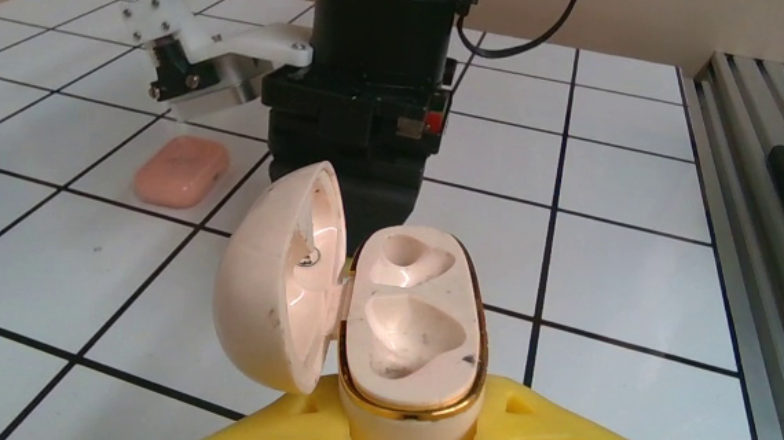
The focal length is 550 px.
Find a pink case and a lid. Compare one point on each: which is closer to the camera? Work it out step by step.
Pink case: pixel (184, 169), depth ≈ 33.4 cm
Lid: pixel (277, 290), depth ≈ 7.3 cm
Depths: 7.3 < 33.4
Closer to the camera: lid
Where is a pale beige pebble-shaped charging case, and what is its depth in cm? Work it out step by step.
Position in the image: (402, 311)
Opposite edges: (252, 207), (473, 431)
Span in the image = sqrt((473 - 252)^2 + (431 - 207)^2) = 315 px
Real span ≈ 4.6 cm
Distance from the camera = focal length * real span / span in the image = 550 * 4.6 / 315 = 8.0 cm
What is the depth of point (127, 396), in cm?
23.6
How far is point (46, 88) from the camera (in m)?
0.441
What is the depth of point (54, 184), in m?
0.345
